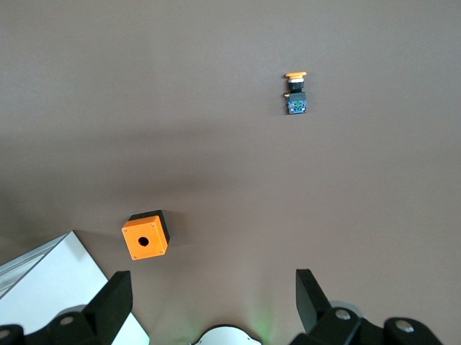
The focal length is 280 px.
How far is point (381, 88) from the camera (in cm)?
54.9
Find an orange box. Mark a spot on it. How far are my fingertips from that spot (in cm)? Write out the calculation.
Where the fingertips would meet: at (213, 274), depth: about 16.4 cm
Orange box: at (145, 231), depth: about 56.9 cm
Ahead = object depth - fingertip depth = 56.9 - 16.4 = 40.5 cm
Right of the fingertips: about -16.7 cm
Down from the fingertips: about 6.0 cm
Total distance = sqrt(ahead^2 + right^2 + down^2) = sqrt(40.5^2 + (-16.7)^2 + 6.0^2) = 44.2 cm
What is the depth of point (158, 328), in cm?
71.8
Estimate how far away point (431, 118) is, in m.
0.57
